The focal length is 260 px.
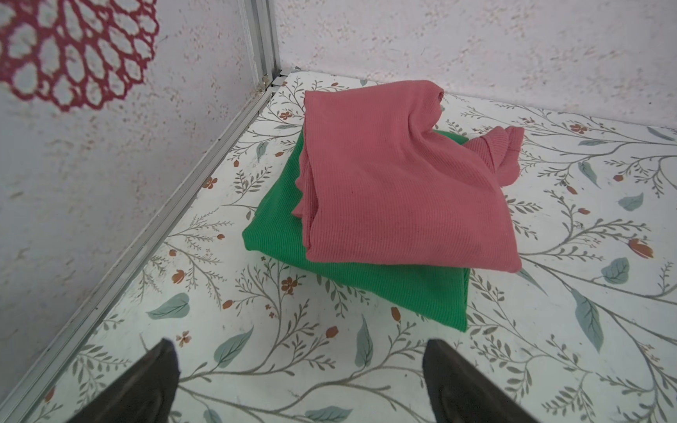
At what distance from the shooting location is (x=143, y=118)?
0.829 feet

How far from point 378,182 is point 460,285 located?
0.281 ft

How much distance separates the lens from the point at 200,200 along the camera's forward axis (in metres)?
0.257

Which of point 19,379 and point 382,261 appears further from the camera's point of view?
point 19,379

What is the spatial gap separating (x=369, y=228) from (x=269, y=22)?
375 millimetres

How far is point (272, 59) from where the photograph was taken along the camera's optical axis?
41.9 cm

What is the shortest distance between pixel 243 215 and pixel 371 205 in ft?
0.465

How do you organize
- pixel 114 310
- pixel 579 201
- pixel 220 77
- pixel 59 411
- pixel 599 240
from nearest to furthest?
pixel 59 411, pixel 114 310, pixel 599 240, pixel 579 201, pixel 220 77

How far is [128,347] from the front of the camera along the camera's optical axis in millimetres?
180

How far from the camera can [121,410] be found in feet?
0.196

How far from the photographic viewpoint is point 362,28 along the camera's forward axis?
37.2 centimetres

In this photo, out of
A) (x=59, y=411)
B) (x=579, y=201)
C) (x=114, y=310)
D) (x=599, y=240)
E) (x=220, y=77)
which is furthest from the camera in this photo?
(x=220, y=77)

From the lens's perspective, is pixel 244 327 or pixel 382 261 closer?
pixel 382 261

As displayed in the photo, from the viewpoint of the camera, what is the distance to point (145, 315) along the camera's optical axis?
0.192m

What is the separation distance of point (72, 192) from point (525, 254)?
1.299 feet

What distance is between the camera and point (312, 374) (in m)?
0.182

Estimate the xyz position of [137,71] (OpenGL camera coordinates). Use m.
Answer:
(-0.200, 0.131, -0.235)

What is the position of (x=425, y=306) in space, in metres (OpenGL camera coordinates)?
(0.056, -0.059, -0.184)

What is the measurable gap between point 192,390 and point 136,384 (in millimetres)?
132

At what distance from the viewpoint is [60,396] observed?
0.159m

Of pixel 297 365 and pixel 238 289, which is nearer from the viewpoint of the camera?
pixel 297 365

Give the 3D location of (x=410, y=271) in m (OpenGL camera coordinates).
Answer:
(0.047, -0.038, -0.187)

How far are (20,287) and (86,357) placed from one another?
86mm
